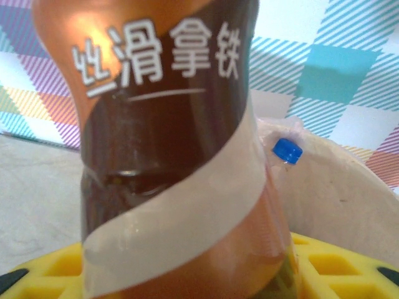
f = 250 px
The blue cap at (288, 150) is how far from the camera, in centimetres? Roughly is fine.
27 centimetres

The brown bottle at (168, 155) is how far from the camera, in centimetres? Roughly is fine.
5 centimetres

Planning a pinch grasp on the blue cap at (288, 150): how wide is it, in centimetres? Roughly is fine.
3 centimetres

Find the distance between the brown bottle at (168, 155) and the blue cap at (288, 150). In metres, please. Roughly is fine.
0.24 metres

